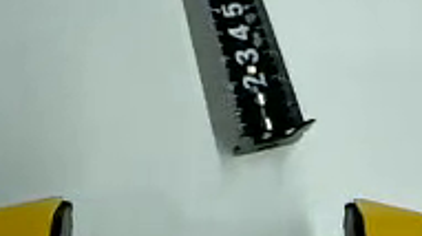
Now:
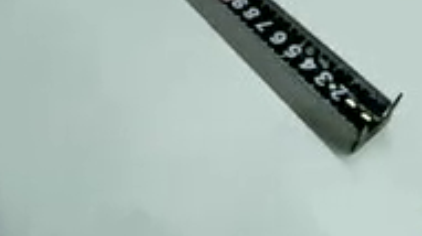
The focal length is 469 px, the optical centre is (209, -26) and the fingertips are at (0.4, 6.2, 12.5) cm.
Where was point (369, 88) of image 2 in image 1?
[288, 93]
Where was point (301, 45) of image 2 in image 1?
[245, 7]
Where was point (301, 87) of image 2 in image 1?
[216, 56]
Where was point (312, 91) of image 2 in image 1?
[224, 68]
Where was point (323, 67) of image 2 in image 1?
[254, 43]
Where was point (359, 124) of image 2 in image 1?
[253, 131]
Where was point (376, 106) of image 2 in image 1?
[285, 119]
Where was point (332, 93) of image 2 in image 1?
[246, 78]
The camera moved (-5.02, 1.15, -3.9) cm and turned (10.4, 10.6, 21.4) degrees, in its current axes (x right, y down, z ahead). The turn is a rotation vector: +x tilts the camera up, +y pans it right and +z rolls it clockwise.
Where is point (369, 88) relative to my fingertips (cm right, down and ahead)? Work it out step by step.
In image 1: (288, 93)
Lens distortion: large, but it mostly cancels out here
With the camera's turn undone = (288, 93) rotated by (-10.4, -10.6, -21.4) degrees = (260, 160)
Parallax in x = 260 - 369 = -109 px
Pixels from centre = 260 - 209 = 51 px
Depth = (focal length * move right - pixels from centre * move ahead) / parallax = (469 * (-5.02) - 51 * (-3.9)) / (-109) = (-2354.38 - (-198.9)) / (-109) = -2155.48 / (-109) = 19.8 cm
Right of the camera: about 7.2 cm
Down from the camera: about 5.1 cm
Offset = (right, down, depth) - fingertips = (7.2, 5.1, 19.8) - (0.4, 6.2, 12.5) = (6.8, -1.1, 7.3) cm
Would closing now pinch that exact spot? no
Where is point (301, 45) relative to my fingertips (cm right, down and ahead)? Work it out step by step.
In image 1: (245, 7)
Lens distortion: small
With the camera's turn undone = (245, 7) rotated by (-10.4, -10.6, -21.4) degrees = (186, 93)
Parallax in x = 186 - 301 = -115 px
Pixels from centre = 186 - 209 = -23 px
Depth = (focal length * move right - pixels from centre * move ahead) / parallax = (469 * (-5.02) - (-23) * (-3.9)) / (-115) = (-2354.38 - 89.7) / (-115) = -2444.08 / (-115) = 21.3 cm
Right of the camera = (x - centre x) * depth / focal length = (301 - 209) * 21.3 / 469 = 4.2 cm
Down from the camera = (y - centre y) * depth / focal length = (45 - (-26)) * 21.3 / 469 = 3.2 cm
Offset = (right, down, depth) - fingertips = (4.2, 3.2, 21.3) - (0.4, 6.2, 12.5) = (3.8, -3.0, 8.8) cm
Would closing now pinch that exact spot? no
